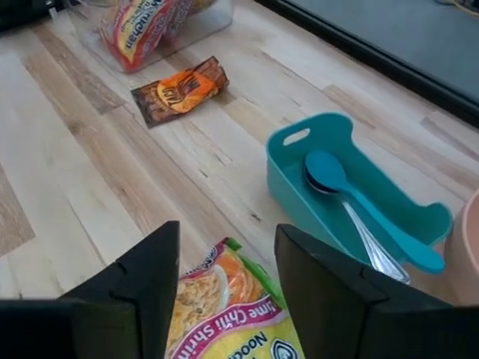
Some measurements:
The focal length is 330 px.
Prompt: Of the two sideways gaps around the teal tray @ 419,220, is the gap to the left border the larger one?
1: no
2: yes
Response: 2

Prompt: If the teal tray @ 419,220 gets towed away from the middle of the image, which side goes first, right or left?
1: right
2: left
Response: 1

